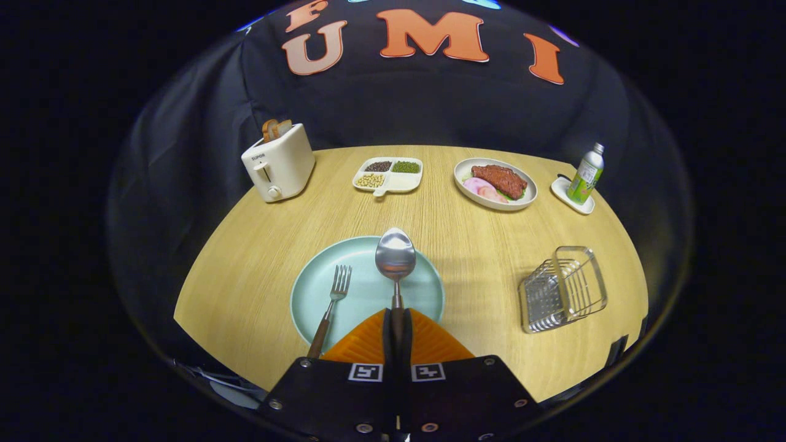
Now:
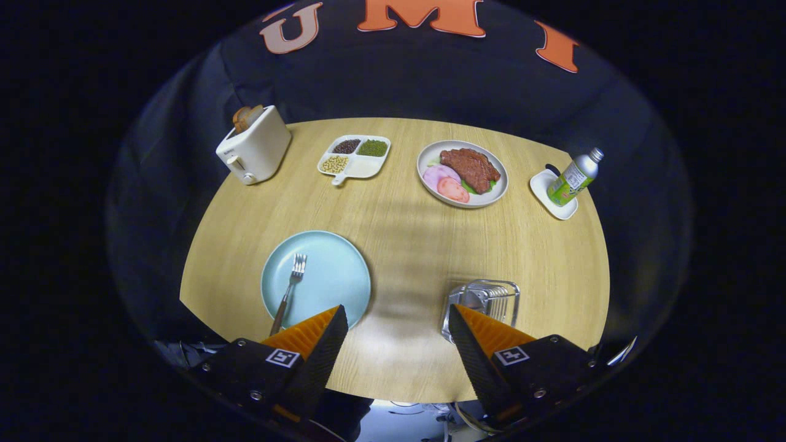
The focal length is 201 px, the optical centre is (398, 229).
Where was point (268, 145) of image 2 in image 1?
[297, 159]
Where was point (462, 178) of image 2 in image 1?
[497, 187]
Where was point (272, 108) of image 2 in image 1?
[300, 125]
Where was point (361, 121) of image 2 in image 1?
[385, 147]
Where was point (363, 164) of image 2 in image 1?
[400, 180]
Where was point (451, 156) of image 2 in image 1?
[482, 170]
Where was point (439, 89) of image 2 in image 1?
[453, 117]
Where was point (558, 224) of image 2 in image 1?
[585, 219]
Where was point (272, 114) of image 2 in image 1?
[301, 130]
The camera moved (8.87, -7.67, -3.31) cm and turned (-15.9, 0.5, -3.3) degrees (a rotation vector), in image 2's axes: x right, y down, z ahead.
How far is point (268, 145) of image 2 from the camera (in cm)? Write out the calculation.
Same point in image 1: (297, 159)
Lens distortion: too large to triangulate
Estimated depth ~ 38.3 cm
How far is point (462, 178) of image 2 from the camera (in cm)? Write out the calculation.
Same point in image 1: (497, 187)
Lens distortion: too large to triangulate
Estimated depth ~ 38.7 cm
